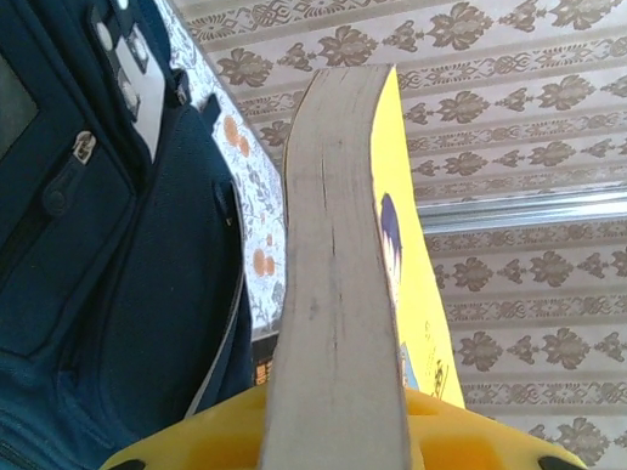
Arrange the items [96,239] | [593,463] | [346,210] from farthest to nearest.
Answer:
[593,463] → [96,239] → [346,210]

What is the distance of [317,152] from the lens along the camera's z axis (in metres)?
0.094

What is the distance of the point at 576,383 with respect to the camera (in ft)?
2.413

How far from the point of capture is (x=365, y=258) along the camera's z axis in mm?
78

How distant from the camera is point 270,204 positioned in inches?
28.40

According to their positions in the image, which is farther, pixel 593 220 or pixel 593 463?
pixel 593 220

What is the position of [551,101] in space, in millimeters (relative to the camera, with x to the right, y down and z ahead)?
(331, -186, 641)

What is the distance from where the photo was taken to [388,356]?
67 mm

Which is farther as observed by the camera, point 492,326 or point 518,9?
point 492,326

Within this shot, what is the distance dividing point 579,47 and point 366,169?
0.604m

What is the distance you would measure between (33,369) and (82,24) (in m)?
0.162

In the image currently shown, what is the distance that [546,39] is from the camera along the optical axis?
0.551m

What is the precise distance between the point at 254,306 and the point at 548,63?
19.34 inches

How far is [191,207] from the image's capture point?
0.334m

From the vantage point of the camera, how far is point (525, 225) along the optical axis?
0.873m

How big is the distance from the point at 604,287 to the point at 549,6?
0.499 meters

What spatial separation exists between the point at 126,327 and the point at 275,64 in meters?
0.456

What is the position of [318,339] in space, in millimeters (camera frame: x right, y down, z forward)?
(1, 15, 69)

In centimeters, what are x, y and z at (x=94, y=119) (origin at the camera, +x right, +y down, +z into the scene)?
(-10.5, -5.5, 23.0)

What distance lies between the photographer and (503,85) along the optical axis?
62.0cm

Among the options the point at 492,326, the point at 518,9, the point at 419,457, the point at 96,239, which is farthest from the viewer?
the point at 492,326

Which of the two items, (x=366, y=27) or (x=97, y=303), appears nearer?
(x=97, y=303)

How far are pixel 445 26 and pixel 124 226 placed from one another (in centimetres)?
45.6
